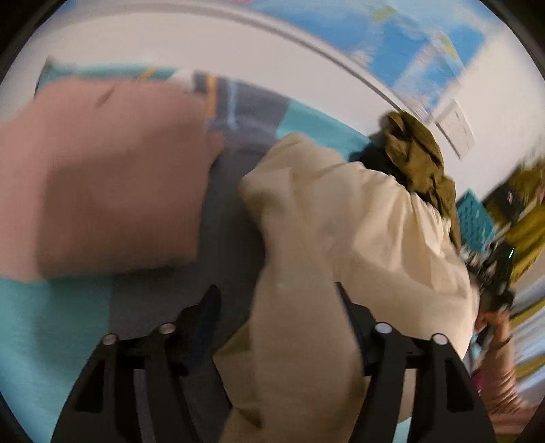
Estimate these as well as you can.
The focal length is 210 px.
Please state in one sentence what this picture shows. The picture shows a two-fingered black gripper at a crumpled cream-coloured fabric item, with a pink fabric item lying nearby on a blue and dark surface.
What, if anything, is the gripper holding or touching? A cream-coloured piece of fabric.
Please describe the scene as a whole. A crumpled, cream-coloured fabric item lies in the centre of a surface with blue and dark areas, and a pink fabric item lies to its left. Two black gripper fingers extend into view from the bottom edge. A white curved edge runs across the upper part of the view, and the right side of the background is blurred.
I need the actual distance from the folded pink garment located at column 102, row 191 to the spot at pixel column 166, row 301, not the on-screen one. Answer in cm. No need to be exact. Write numbers in words. Seven centimetres
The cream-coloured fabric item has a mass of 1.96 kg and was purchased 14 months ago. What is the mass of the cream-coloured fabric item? The mass of the cream-coloured fabric item is 1.96 kg.
